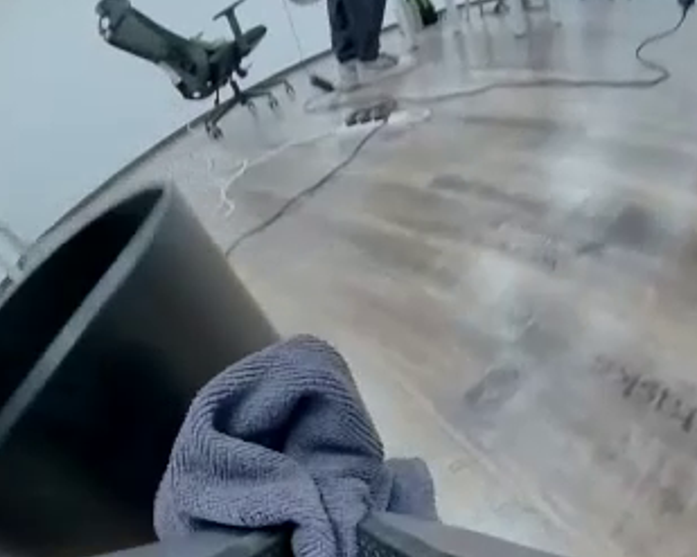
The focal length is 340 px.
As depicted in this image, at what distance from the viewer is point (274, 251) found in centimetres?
61.7

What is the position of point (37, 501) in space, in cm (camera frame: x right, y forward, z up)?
(-10.4, 7.2, -6.9)

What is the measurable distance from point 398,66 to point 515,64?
68.0cm

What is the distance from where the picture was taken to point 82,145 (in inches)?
101.04

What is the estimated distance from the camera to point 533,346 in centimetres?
30.5

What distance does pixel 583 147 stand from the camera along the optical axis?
555 millimetres

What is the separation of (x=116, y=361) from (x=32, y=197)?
3.68m

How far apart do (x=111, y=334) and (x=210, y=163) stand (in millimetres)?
1558

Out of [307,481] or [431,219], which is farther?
[431,219]

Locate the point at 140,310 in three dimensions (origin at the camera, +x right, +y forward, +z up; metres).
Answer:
(-0.072, 0.107, -0.009)

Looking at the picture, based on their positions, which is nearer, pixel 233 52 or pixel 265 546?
pixel 265 546

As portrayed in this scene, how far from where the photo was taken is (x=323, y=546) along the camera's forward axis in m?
0.08

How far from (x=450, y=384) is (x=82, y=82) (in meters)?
3.66

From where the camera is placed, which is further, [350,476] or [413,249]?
[413,249]

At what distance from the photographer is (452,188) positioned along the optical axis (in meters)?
0.57

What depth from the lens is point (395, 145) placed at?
2.633 feet

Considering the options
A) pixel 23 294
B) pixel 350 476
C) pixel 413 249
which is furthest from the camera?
pixel 413 249

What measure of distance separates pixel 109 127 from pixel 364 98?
264.6 centimetres

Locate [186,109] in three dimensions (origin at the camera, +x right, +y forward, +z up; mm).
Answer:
(-1496, 3004, 1657)

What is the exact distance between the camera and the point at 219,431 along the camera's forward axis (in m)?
0.09

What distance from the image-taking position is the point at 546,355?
0.960ft

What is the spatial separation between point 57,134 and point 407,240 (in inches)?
136.22

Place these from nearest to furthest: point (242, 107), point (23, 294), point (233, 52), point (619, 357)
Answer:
1. point (23, 294)
2. point (619, 357)
3. point (233, 52)
4. point (242, 107)
